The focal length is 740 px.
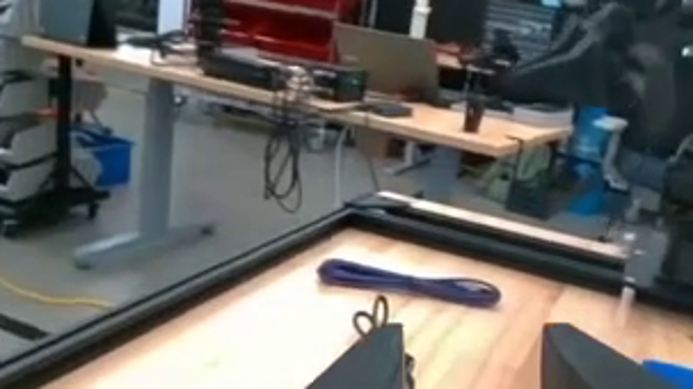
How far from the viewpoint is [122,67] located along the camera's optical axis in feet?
8.005

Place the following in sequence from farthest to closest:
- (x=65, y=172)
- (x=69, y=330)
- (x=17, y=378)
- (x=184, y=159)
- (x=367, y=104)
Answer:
(x=184, y=159) > (x=65, y=172) > (x=367, y=104) > (x=69, y=330) > (x=17, y=378)

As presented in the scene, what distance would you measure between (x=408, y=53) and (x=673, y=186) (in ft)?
5.770

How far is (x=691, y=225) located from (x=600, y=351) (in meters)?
0.682

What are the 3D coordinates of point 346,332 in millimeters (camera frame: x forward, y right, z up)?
(576, 1, -108)

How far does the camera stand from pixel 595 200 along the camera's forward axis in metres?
3.486

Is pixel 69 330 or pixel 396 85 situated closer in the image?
pixel 69 330

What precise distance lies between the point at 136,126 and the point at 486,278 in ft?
11.113

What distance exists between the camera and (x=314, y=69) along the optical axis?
230.3cm

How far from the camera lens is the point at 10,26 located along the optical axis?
105.22 inches

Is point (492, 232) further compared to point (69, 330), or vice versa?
point (492, 232)

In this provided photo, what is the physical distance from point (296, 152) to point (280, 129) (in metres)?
0.082

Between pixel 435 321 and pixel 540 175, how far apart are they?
5.045ft

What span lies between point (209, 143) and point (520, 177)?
113.98 inches

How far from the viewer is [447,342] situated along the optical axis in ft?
1.904

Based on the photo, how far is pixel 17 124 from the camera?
113.46 inches

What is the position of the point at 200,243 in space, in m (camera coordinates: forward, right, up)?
(3.084, -0.588, -0.205)

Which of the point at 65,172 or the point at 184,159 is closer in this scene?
the point at 65,172

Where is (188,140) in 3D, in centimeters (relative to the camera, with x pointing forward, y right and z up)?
(458.9, -93.7, 31.8)

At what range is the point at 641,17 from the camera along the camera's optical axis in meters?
0.546

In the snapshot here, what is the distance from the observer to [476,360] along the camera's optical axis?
1.818 ft

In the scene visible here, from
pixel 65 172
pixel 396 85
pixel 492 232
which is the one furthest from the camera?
pixel 65 172

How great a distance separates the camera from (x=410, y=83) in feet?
7.906
